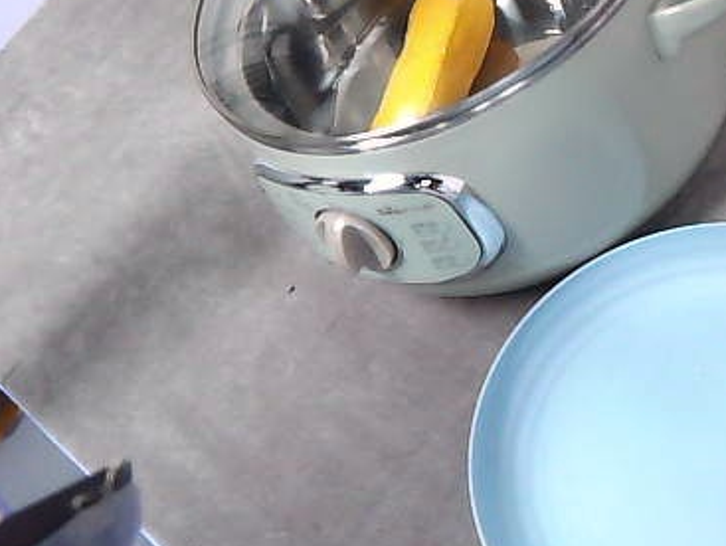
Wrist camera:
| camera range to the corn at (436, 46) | 44.8 cm |
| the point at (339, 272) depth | 51.3 cm |
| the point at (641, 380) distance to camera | 38.3 cm |
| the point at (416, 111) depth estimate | 43.6 cm |
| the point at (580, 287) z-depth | 40.3 cm |
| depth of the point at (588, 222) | 38.7 cm |
